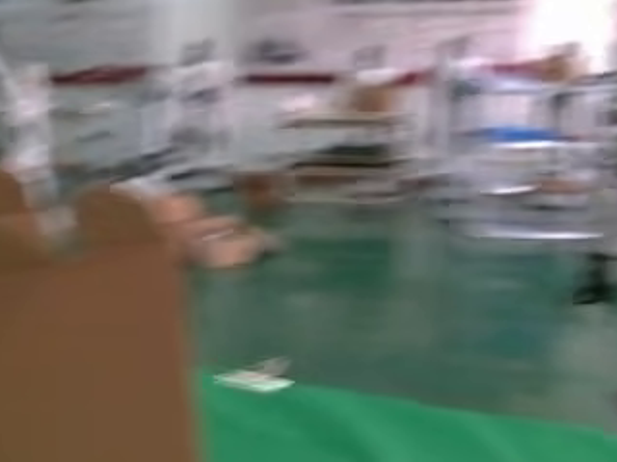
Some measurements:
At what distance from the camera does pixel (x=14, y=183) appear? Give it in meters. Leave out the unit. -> 0.35
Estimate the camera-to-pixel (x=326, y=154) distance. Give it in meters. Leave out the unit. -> 3.24
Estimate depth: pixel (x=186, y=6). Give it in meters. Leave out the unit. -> 3.98
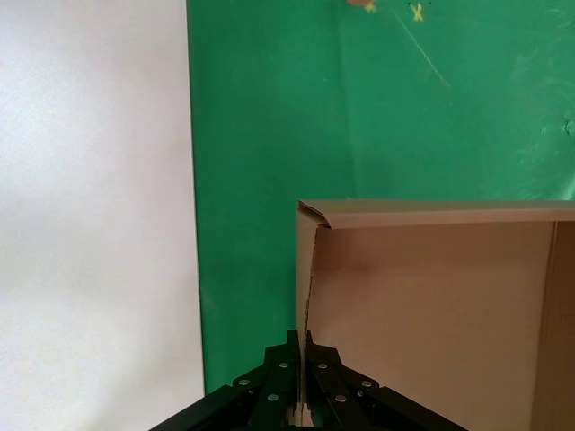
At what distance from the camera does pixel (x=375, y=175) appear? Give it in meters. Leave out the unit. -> 0.26
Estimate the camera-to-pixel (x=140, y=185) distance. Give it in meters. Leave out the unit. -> 0.22
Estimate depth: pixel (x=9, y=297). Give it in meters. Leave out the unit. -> 0.20
